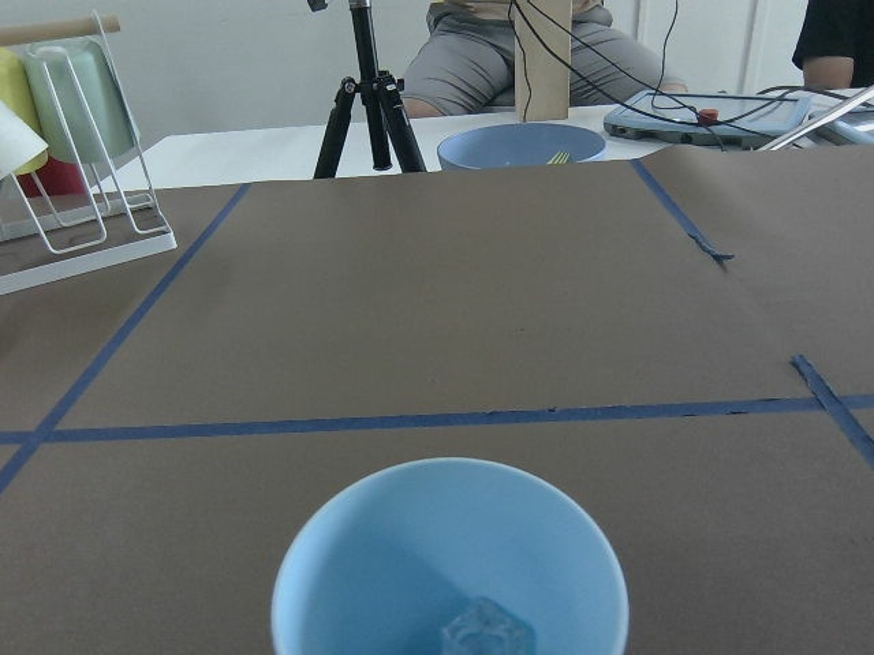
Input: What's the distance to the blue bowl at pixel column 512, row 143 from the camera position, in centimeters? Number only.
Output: 81.8
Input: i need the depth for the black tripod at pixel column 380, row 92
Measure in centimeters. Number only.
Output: 67.3
